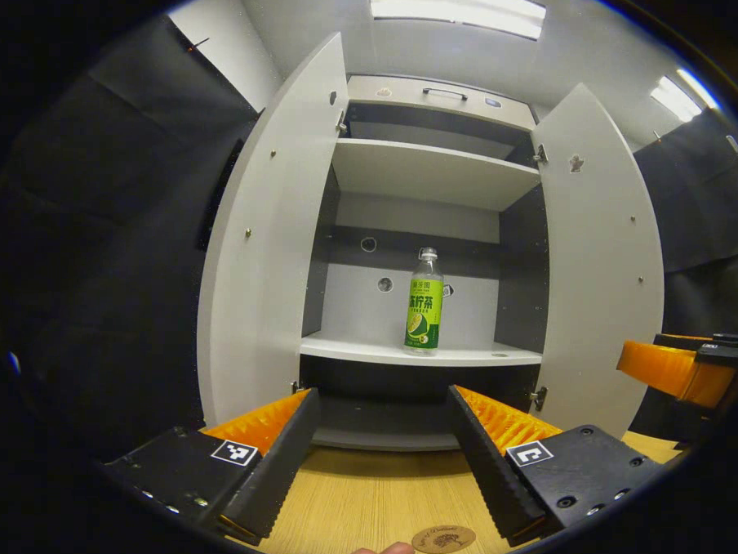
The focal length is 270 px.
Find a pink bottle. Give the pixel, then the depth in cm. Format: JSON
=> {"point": null, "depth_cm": null}
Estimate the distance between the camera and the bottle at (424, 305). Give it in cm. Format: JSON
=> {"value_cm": 42.6}
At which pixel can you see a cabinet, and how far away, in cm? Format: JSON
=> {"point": [428, 100], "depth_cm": 47.5}
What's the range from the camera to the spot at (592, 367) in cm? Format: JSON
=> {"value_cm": 26.4}
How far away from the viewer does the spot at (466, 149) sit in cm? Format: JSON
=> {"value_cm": 61.5}
